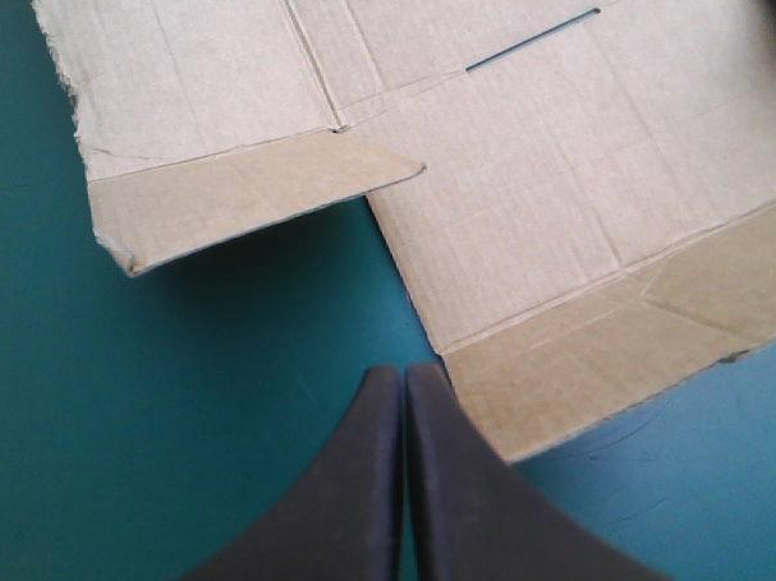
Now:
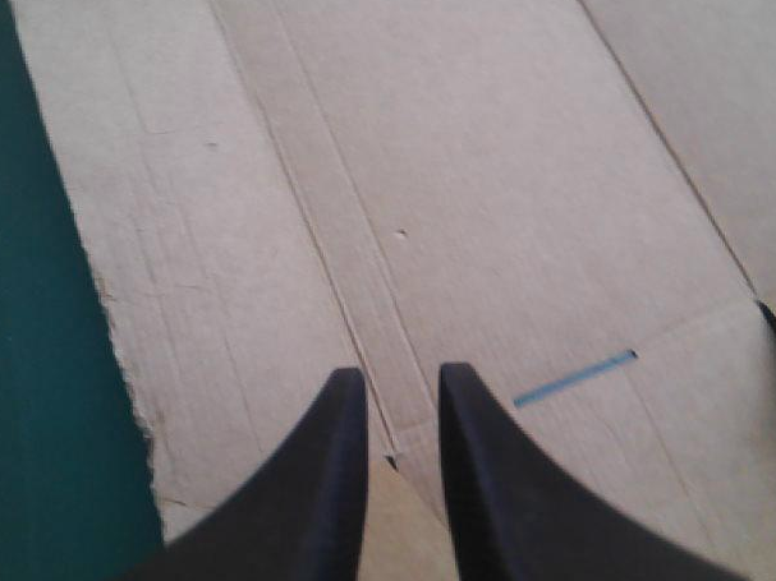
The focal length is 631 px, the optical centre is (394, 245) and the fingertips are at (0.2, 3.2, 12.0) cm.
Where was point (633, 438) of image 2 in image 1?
[593, 88]
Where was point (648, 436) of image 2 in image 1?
[609, 84]
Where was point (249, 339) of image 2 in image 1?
[182, 12]
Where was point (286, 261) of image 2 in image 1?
out of view
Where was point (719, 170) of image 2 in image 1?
out of view
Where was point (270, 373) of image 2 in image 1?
[204, 44]
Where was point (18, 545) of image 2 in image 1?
out of view
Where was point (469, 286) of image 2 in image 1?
out of view
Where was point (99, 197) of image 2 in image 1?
out of view
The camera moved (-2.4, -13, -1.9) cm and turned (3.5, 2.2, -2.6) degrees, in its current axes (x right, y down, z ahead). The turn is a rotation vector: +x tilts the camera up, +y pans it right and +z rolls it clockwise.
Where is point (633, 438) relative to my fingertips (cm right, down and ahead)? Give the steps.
Match in image 1: (593, 88)
Lens distortion: small
With the camera's turn undone = (593, 88) rotated by (-3.5, -2.2, 2.6) degrees = (570, 138)
Disparity in y = 138 - 438 = -300 px
Pixels from centre = 138 - 245 = -107 px
Depth = (focal length * move down - pixels from centre * move ahead) / disparity = (631 * (-13) - (-107) * (-1.9)) / (-300) = (-8203 - 203.3) / (-300) = -8406.3 / (-300) = 28.0 cm
Right of the camera = (x - centre x) * depth / focal length = (633 - 394) * 28.0 / 631 = 10.6 cm
Down from the camera = (y - centre y) * depth / focal length = (438 - 245) * 28.0 / 631 = 8.6 cm
Offset = (right, down, depth) - fingertips = (10.6, 8.6, 28.0) - (0.2, 3.2, 12.0) = (10.4, 5.4, 16.0) cm
Between the fingers? no
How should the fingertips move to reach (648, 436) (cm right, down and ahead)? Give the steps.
Match in image 1: (609, 84)
Lens distortion: small
With the camera's turn undone = (609, 84) rotated by (-3.5, -2.2, 2.6) degrees = (586, 135)
Disparity in y = 135 - 436 = -301 px
Pixels from centre = 135 - 245 = -110 px
Depth = (focal length * move down - pixels from centre * move ahead) / disparity = (631 * (-13) - (-110) * (-1.9)) / (-301) = (-8203 - 209) / (-301) = -8412 / (-301) = 27.9 cm
Right of the camera = (x - centre x) * depth / focal length = (648 - 394) * 27.9 / 631 = 11.2 cm
Down from the camera = (y - centre y) * depth / focal length = (436 - 245) * 27.9 / 631 = 8.4 cm
Offset = (right, down, depth) - fingertips = (11.2, 8.4, 27.9) - (0.2, 3.2, 12.0) = (11.0, 5.2, 15.9) cm
Between the fingers? no
